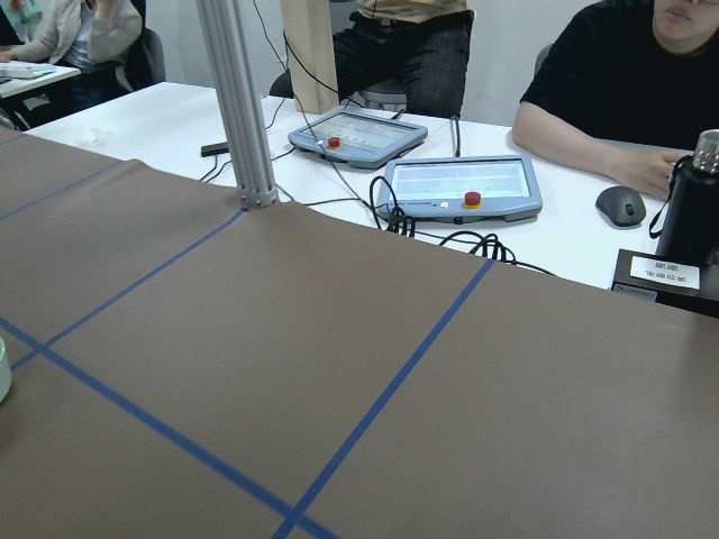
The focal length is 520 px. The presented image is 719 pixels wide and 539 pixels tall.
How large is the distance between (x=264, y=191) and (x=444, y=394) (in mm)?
448

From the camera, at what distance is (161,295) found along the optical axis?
27.02 inches

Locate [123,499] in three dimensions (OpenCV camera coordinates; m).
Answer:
(-0.218, 0.213, 0.476)

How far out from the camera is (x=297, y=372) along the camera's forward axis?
563 millimetres

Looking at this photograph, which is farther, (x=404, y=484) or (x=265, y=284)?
(x=265, y=284)

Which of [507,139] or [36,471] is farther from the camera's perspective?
[507,139]

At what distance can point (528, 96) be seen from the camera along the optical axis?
1.07m

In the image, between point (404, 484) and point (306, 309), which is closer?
point (404, 484)

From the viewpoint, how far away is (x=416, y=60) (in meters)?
1.32

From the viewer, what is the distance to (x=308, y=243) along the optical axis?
0.74 metres

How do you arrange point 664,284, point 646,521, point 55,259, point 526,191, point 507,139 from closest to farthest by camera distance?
point 646,521
point 664,284
point 55,259
point 526,191
point 507,139

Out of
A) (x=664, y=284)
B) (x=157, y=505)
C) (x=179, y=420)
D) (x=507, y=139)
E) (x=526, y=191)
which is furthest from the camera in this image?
(x=507, y=139)

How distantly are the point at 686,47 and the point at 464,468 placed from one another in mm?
836

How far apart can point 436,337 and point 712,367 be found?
269 millimetres

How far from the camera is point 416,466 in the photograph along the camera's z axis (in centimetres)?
46.5

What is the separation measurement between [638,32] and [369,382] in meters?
0.82

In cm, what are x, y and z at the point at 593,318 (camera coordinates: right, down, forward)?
(25.6, 5.6, 56.8)

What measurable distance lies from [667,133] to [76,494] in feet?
3.48

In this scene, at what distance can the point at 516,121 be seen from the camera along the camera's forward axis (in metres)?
1.05

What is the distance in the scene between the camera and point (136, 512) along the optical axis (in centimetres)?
46.4

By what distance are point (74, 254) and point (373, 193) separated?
1.637 ft

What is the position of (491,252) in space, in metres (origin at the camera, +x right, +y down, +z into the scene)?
(0.194, -0.023, 0.764)

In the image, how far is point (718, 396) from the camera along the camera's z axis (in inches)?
18.83
